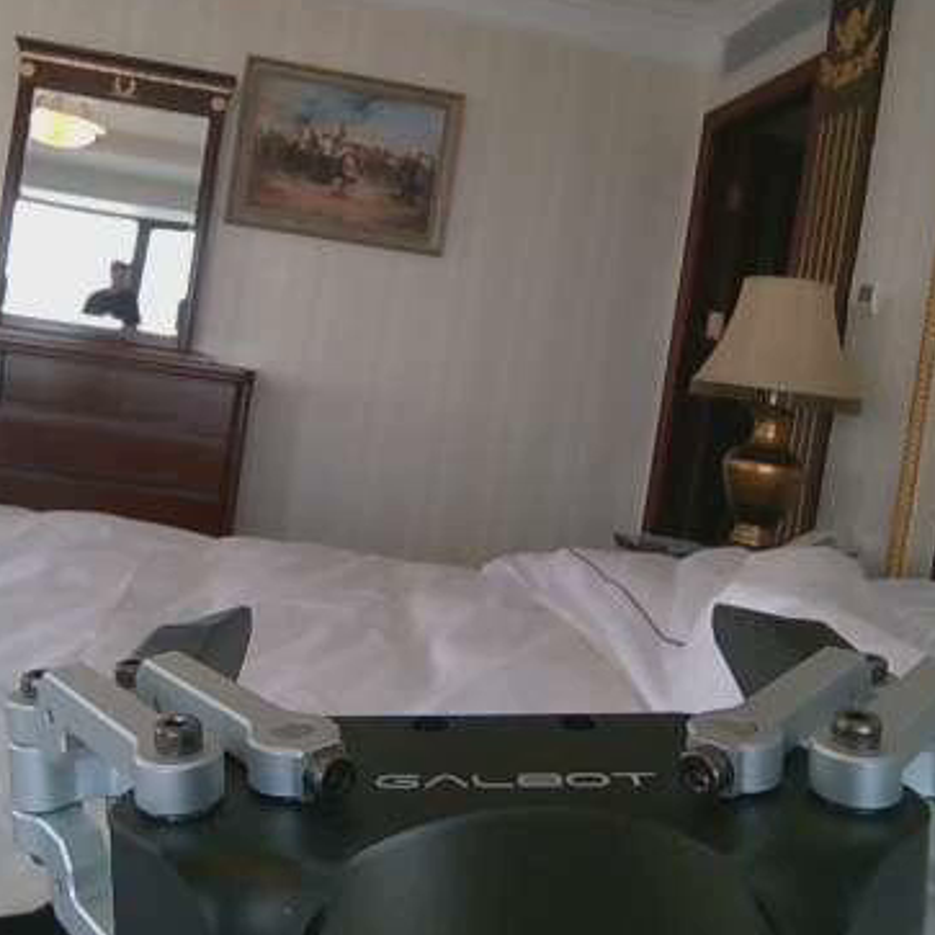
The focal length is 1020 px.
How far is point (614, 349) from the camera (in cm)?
385.7
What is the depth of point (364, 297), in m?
3.685
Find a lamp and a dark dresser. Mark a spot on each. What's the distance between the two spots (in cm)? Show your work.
Lamp: pixel (776, 356), depth ≈ 251.6 cm
Dark dresser: pixel (21, 418), depth ≈ 306.4 cm
Gap across the image ≈ 209.8 cm
Depth gap = 306.4 − 251.6 = 54.8 cm
Distance = √(gap across the image² + depth gap²) = √(209.8² + 54.8²) = 216.8 cm
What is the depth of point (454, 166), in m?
3.723
